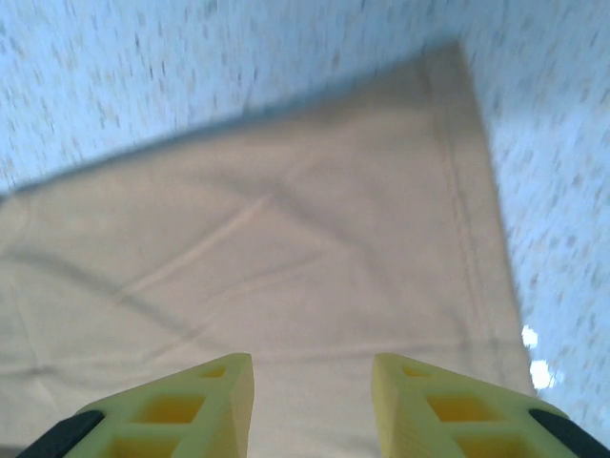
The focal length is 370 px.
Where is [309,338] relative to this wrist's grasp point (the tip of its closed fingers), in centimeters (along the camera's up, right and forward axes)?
(-1.7, 0.0, 9.1)

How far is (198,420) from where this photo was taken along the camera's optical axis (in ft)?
0.198

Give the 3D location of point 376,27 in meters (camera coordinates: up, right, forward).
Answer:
(0.082, 0.028, 0.148)

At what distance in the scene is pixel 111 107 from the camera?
0.177 metres

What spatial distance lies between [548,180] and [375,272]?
0.261 feet

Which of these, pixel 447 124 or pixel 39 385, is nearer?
pixel 447 124

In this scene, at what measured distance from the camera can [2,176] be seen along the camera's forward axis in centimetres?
19.8

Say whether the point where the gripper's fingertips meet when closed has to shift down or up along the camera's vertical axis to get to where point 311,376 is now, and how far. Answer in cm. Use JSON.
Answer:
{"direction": "down", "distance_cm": 3.8}

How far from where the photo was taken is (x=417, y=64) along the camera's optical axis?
0.148 meters

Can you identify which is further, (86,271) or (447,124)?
(86,271)

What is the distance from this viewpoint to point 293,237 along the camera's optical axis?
0.174 metres

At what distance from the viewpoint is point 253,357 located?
0.193m

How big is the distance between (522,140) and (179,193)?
152 mm

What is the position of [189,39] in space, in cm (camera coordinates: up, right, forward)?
(8.5, -5.2, 16.3)

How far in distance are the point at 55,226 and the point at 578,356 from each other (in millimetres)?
262

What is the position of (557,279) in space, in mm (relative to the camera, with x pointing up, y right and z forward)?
(-19, 106, 156)

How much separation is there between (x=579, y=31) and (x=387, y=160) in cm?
8.1

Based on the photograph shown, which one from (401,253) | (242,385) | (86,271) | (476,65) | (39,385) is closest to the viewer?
(242,385)

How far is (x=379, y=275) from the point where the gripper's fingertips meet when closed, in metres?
0.085

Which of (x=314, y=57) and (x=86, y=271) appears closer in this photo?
(x=314, y=57)

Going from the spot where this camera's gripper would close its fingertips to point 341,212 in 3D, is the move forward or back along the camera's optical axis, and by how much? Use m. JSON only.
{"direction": "forward", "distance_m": 0.074}

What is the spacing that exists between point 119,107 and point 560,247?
0.678 ft

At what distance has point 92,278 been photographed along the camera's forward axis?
20.1 centimetres

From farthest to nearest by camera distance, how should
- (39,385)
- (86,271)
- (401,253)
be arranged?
(39,385) → (86,271) → (401,253)

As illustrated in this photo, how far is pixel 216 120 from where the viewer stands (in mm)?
169

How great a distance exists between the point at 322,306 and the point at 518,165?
10.4 cm

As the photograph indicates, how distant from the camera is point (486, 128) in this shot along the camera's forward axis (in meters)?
0.148
